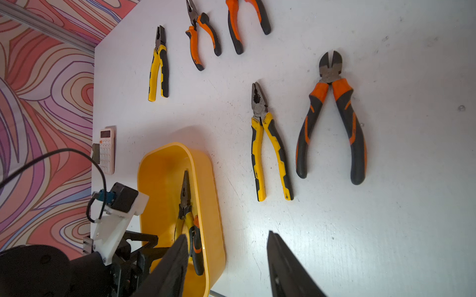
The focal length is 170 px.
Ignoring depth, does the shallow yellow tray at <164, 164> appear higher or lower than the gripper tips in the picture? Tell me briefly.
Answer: In the picture, the shallow yellow tray at <164, 164> appears higher than the gripper tips.
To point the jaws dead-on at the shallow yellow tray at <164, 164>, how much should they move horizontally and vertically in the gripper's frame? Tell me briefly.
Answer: Move 15.5 cm to the left and 11.2 cm down.
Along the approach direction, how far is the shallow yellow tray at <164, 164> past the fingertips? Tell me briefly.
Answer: About 26.0 cm along the axis.
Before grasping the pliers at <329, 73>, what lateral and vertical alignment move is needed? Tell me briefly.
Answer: Jog 12.6 cm to the right and 7.2 cm up.
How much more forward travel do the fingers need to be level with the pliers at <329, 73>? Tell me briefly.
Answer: About 17.2 cm.
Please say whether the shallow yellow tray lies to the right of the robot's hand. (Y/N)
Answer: N.
